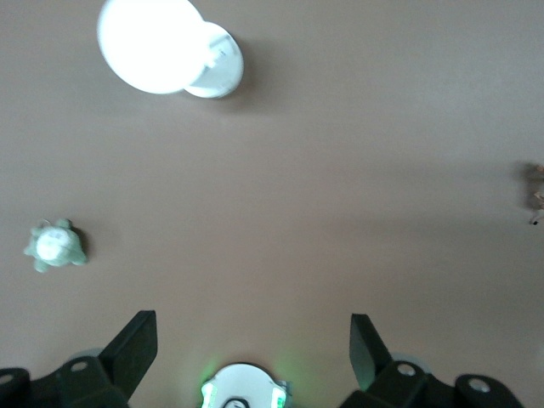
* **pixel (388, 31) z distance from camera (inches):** 21.8
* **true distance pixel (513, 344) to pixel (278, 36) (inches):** 30.6
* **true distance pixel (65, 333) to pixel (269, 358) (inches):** 18.5
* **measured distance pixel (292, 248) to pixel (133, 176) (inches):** 13.6
